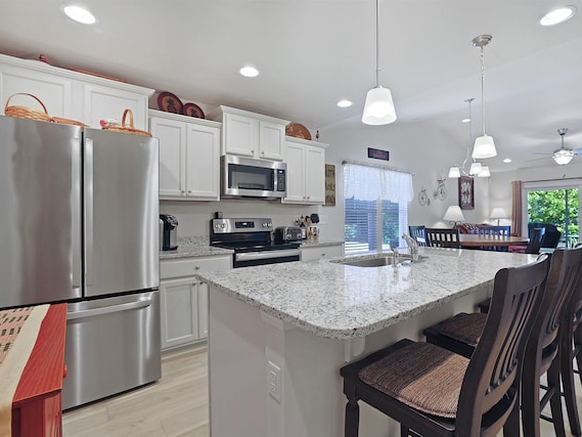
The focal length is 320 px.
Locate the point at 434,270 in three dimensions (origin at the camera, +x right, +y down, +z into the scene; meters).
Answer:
(0.72, 0.26, 1.56)

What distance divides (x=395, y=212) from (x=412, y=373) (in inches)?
188

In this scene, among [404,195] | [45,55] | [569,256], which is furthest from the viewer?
[404,195]

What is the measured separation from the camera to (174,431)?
179 centimetres

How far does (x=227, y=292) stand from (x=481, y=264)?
4.62ft

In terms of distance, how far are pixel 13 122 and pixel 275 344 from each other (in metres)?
1.91

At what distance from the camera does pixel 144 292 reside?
224 cm

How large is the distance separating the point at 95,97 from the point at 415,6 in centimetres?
242

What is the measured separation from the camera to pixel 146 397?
6.99 feet

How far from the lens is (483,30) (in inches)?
85.3

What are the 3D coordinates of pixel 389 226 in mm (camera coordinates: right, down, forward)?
(1692, 141, 5394)

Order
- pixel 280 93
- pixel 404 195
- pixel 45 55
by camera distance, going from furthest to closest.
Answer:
1. pixel 404 195
2. pixel 280 93
3. pixel 45 55

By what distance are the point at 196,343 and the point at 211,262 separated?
74 cm

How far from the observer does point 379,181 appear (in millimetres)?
5205

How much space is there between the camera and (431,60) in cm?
258

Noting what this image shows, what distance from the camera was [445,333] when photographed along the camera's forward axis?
4.60 feet

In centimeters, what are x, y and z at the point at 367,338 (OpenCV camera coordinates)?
(31, 48, 126)

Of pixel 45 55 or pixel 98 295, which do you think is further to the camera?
pixel 45 55

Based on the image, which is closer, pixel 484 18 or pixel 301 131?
pixel 484 18

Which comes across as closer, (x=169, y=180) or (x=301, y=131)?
(x=169, y=180)

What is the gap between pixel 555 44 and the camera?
234 centimetres

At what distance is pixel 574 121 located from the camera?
543 cm

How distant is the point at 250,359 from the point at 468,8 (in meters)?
2.38
